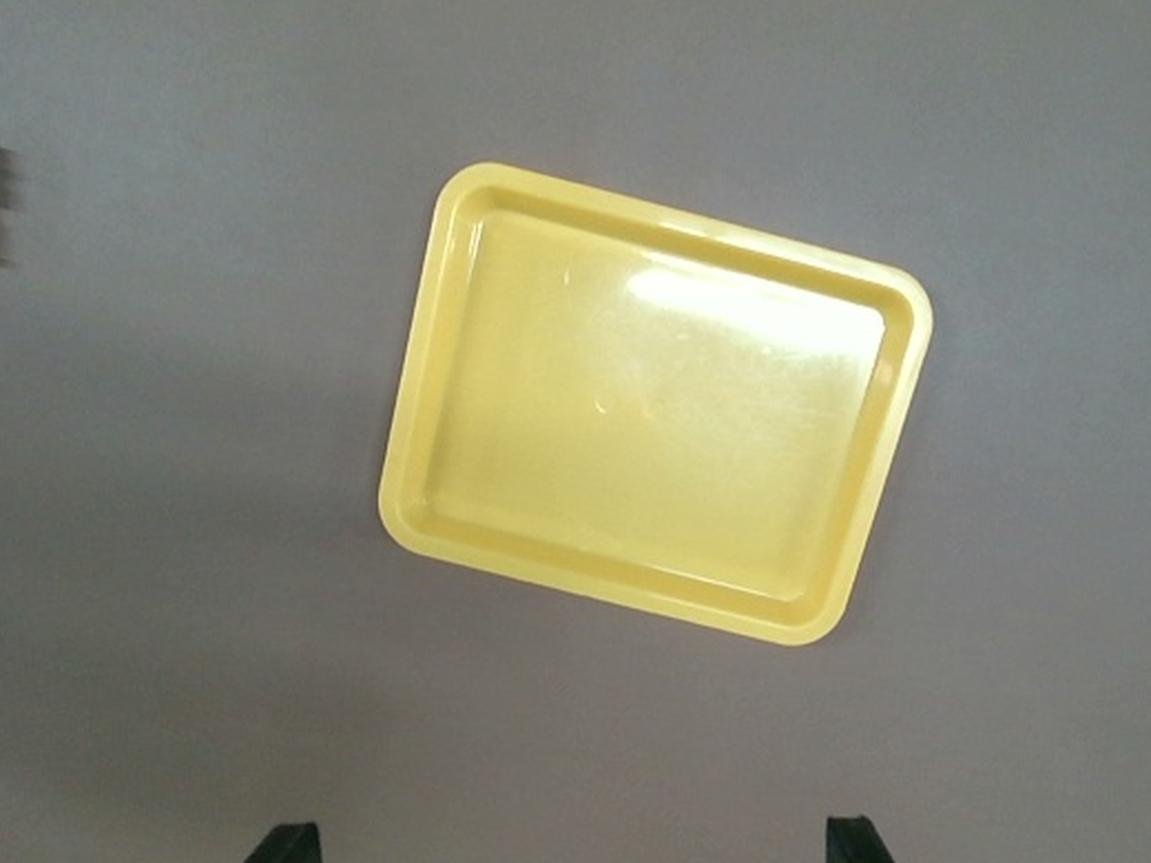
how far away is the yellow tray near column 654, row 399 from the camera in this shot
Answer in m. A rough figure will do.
Roughly 0.60 m.
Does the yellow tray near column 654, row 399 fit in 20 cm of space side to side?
No.
